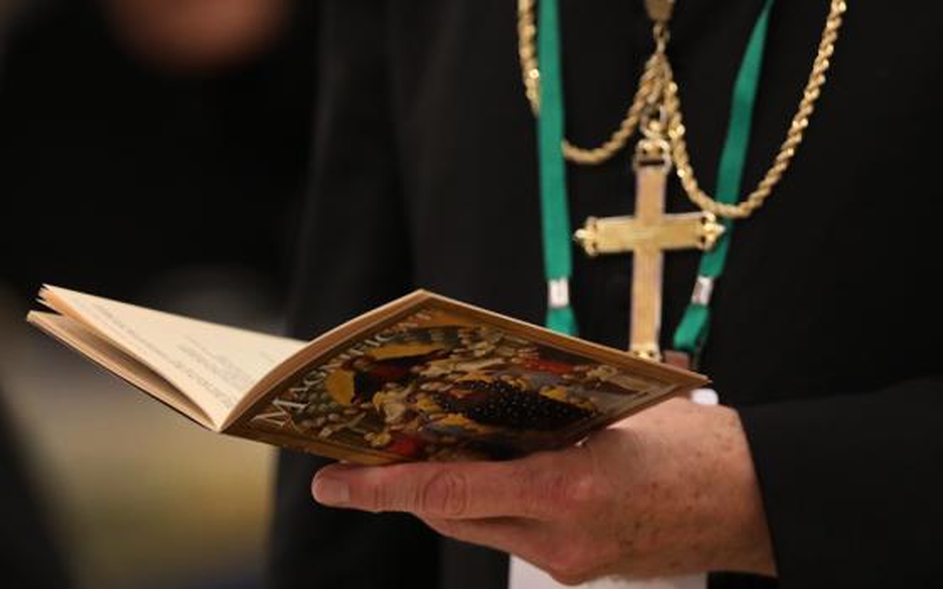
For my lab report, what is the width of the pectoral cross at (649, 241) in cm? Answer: Roughly 6 cm.
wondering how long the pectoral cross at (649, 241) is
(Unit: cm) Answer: Roughly 10 cm.
